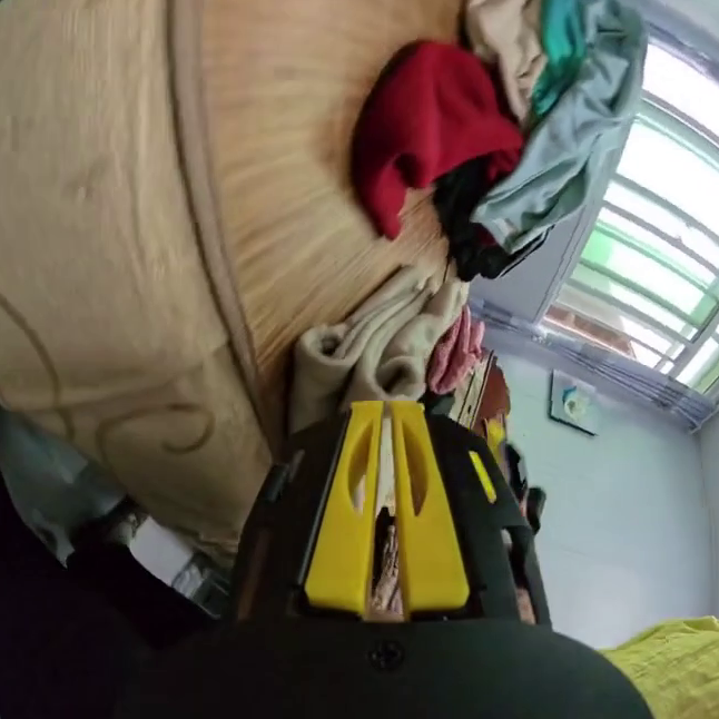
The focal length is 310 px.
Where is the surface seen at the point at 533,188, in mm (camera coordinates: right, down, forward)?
(312, -331, 489)

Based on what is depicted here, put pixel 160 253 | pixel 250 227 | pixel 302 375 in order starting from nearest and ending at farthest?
pixel 160 253 → pixel 250 227 → pixel 302 375

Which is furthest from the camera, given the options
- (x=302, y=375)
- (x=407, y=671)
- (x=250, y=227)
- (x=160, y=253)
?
(x=302, y=375)

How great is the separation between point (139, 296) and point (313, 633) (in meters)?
0.127

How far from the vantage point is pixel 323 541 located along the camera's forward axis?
0.217 feet

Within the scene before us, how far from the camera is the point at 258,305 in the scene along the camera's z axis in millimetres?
184

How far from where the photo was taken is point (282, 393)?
0.805 ft

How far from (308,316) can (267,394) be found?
70mm

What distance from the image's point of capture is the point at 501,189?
0.487 meters

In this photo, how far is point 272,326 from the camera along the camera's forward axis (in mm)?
205

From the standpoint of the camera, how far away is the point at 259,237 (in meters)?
0.163

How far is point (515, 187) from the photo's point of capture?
1.595 ft

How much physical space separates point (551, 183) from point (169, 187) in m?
0.621

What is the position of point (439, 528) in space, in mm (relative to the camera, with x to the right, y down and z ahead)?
(19, 41, 68)

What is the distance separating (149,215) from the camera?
0.320 ft

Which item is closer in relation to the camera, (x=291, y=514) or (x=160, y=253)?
(x=291, y=514)

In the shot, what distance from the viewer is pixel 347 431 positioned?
0.340ft

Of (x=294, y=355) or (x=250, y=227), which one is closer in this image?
(x=250, y=227)

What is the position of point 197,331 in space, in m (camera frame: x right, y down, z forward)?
(-0.079, -0.016, 0.144)

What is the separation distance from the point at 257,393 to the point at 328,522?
6.11 inches

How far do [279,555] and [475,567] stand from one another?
0.151 feet
